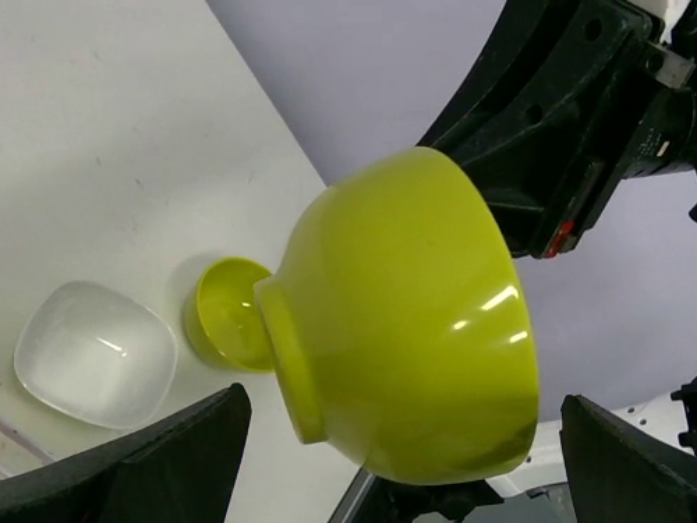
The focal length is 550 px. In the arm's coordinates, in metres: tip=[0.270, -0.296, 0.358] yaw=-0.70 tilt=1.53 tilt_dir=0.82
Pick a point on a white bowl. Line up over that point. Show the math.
White bowl: pixel (94, 354)
Going straight down, the gripper lands at: (403, 403)
Gap right in the image ≈ 0.010 m, ignoring height (the point only appears left of the landing spot because of the viewpoint)
Gap up in the image ≈ 0.159 m
Image right, in the arm's axes = (cos(yaw), sin(yaw)) = (cos(-0.70), sin(-0.70)) = (0.765, -0.644)
Image up, in the arm's axes = (-sin(yaw), cos(yaw)) = (0.644, 0.765)
Move = gap right * image right + gap up * image up = 0.010 * (0.765, -0.644) + 0.159 * (0.644, 0.765) = (0.110, 0.115) m
Target = tip + move = (0.270, -0.296) + (0.110, 0.115) = (0.380, -0.181) m
Distance to move = sqrt(0.110^2 + 0.115^2) = 0.159 m
Lined up before moving (within 0.02 m)? 0.159 >= 0.02, so no
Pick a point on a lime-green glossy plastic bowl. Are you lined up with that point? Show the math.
Lime-green glossy plastic bowl: pixel (223, 324)
Going straight down, the gripper lands at: (403, 403)
Gap right in the image ≈ 0.099 m, ignoring height (the point only appears left of the landing spot because of the viewpoint)
Gap up in the image ≈ 0.236 m
Image right, in the arm's axes = (cos(yaw), sin(yaw)) = (cos(-0.70), sin(-0.70)) = (0.765, -0.644)
Image up, in the arm's axes = (-sin(yaw), cos(yaw)) = (0.644, 0.765)
Move = gap right * image right + gap up * image up = 0.099 * (0.765, -0.644) + 0.236 * (0.644, 0.765) = (0.228, 0.117) m
Target = tip + move = (0.270, -0.296) + (0.228, 0.117) = (0.498, -0.179) m
Distance to move = sqrt(0.228^2 + 0.117^2) = 0.256 m
Lined up (within 0.02 m)? 0.256 >= 0.02, so no
